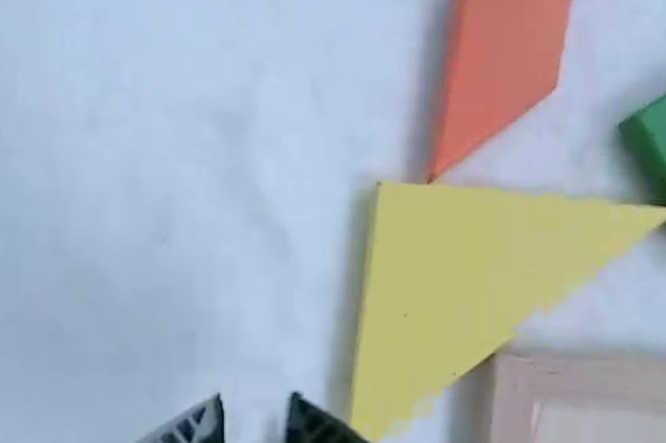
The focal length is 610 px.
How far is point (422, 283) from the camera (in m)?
0.148
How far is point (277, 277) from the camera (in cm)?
15.6
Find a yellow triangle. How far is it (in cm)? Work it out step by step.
Location: (464, 262)
Edge pixels: (408, 184), (517, 324)
Size in the image = √((517 − 408)² + (324 − 184)²) = 177 px
Actual size ≈ 4.3 cm
Distance = focal length × actual size / size in the image = 610 × 4.3 / 177 = 14.8 cm
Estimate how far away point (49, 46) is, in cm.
15.9
